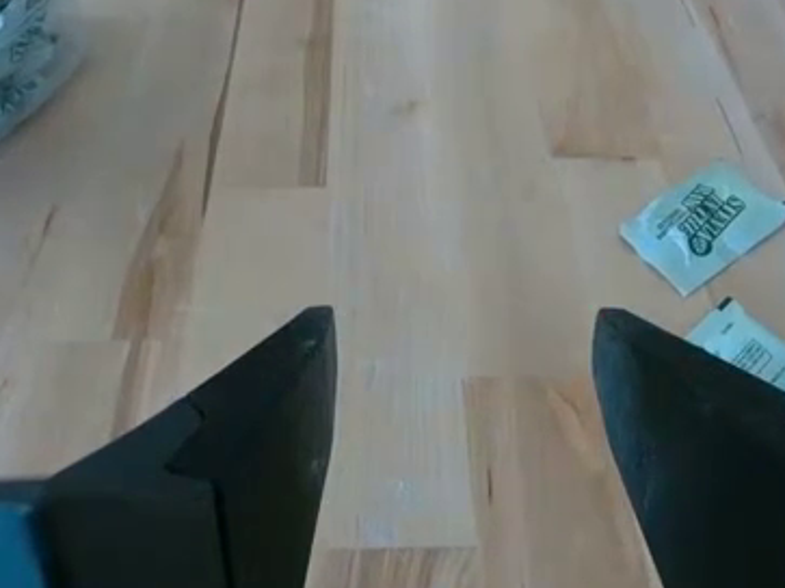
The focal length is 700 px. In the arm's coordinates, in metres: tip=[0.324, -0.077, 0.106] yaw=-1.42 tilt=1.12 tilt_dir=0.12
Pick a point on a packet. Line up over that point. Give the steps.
Packet: at (708, 221)
Where the gripper would land: (422, 557)
Offset right in the picture: about 0.105 m
Offset up in the picture: about 0.112 m
Picture right, in the arm's axes = (cos(yaw), sin(yaw)) = (cos(-1.42), sin(-1.42)) = (0.150, -0.989)
Picture up, in the arm's axes = (-sin(yaw), cos(yaw)) = (0.989, 0.150)
Move = offset right * picture right + offset up * picture up = 0.105 * (0.150, -0.989) + 0.112 * (0.989, 0.150) = (0.127, -0.087) m
Target = tip + move = (0.324, -0.077) + (0.127, -0.087) = (0.451, -0.164) m
Length of the move = sqrt(0.127^2 + (-0.087)^2) = 0.154 m
Lined up to begin with (within 0.02 m)? 0.154 >= 0.02, so no
